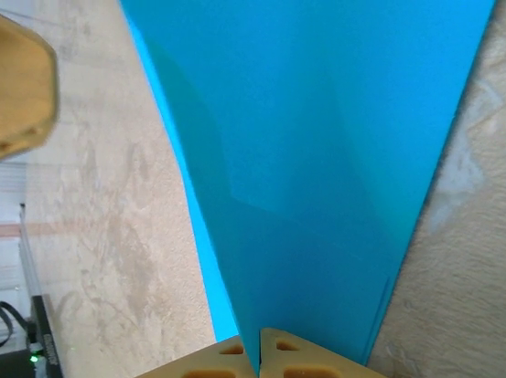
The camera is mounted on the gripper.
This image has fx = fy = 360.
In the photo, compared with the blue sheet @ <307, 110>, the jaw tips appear lower.
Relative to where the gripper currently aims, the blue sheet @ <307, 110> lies 1cm right and 6cm up.
